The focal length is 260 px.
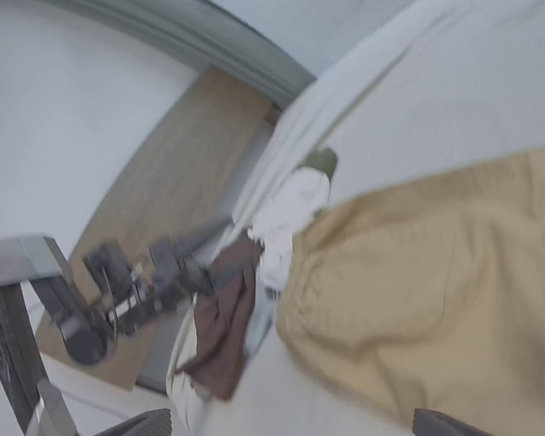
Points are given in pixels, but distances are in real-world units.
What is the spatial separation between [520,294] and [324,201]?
0.349m

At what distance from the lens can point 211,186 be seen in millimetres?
1122

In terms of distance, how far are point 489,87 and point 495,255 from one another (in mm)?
250

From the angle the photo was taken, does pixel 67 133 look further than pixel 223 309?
Yes

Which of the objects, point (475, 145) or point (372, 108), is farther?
point (372, 108)

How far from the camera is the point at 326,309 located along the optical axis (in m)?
0.261

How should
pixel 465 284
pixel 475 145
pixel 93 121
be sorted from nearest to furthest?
pixel 465 284 < pixel 475 145 < pixel 93 121

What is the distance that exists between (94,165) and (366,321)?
1.176 m

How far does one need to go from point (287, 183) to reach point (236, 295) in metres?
0.278

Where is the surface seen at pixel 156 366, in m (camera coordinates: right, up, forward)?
(-0.435, -0.515, 0.809)

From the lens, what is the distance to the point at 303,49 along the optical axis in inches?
48.83

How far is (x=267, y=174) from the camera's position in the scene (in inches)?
37.54

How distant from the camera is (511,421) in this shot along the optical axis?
9.0 cm

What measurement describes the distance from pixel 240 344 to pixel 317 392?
7.69 inches

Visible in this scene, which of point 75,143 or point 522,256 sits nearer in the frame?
point 522,256

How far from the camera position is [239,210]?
1.004 metres

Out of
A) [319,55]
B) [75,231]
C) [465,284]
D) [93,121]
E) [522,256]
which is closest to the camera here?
[522,256]

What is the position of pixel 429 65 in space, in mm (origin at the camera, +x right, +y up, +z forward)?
(274, 293, 417)

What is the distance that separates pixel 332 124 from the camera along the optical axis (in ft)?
2.107

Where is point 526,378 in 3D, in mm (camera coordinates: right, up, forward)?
(162, -90, 100)

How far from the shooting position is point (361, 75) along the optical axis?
70.4cm

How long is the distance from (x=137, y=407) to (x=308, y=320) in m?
0.906

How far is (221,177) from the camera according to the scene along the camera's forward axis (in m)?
1.156
